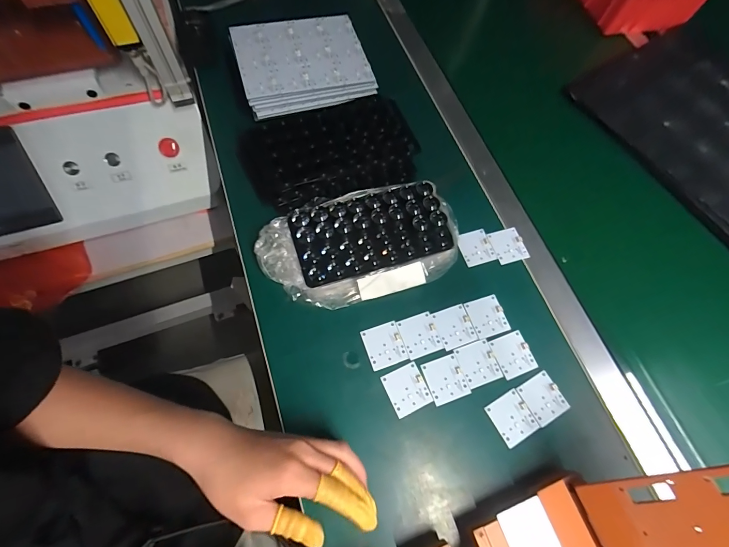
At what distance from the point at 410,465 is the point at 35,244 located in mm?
671

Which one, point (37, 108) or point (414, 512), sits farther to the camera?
point (37, 108)

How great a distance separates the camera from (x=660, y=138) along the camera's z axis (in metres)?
0.555

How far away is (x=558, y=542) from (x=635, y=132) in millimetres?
581

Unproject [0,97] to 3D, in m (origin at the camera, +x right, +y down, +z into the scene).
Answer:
(-0.515, -0.249, 0.500)

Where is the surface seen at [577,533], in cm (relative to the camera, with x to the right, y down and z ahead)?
(19.4, 23.6, 32.2)

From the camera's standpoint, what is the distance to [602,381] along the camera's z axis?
417 millimetres

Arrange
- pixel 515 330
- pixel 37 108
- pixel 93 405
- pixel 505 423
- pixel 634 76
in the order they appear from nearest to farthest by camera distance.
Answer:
1. pixel 93 405
2. pixel 505 423
3. pixel 515 330
4. pixel 37 108
5. pixel 634 76

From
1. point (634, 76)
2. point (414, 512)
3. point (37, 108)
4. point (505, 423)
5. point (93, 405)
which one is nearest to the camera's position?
point (93, 405)

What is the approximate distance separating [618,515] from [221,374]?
18.16 inches

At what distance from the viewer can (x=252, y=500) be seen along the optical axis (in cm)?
26.8

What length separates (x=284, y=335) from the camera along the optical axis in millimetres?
415

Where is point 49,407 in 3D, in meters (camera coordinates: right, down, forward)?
(-0.270, 0.114, 0.303)

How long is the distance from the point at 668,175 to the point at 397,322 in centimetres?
48.7

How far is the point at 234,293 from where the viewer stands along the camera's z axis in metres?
1.018

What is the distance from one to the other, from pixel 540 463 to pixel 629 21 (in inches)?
29.95

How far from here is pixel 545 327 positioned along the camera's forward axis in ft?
1.437

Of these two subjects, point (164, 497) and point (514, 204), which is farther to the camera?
point (514, 204)

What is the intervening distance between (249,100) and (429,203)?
0.881 ft

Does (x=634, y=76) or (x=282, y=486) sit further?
(x=634, y=76)

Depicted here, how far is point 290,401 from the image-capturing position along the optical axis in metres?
0.384

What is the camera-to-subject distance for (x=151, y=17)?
0.467 metres

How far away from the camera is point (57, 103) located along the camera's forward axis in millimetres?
517
